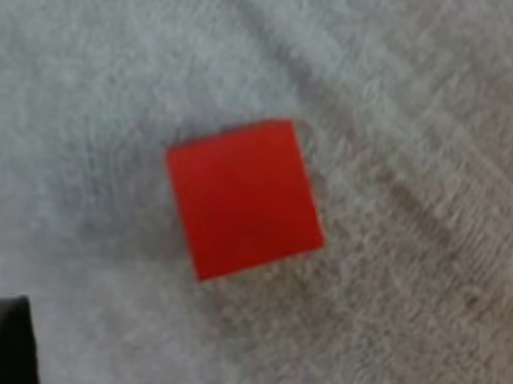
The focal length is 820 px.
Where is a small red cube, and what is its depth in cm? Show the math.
Location: (244, 198)
Edges: (225, 131), (262, 263)
Span in the image = sqrt((262 - 225)**2 + (263 - 131)**2) = 137 px
Real span ~ 4.2 cm
Depth = focal length * real span / span in the image = 820 * 4.2 / 137 = 25.1 cm
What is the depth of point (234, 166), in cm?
24.8
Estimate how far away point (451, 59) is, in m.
0.28
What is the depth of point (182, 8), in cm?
27.5
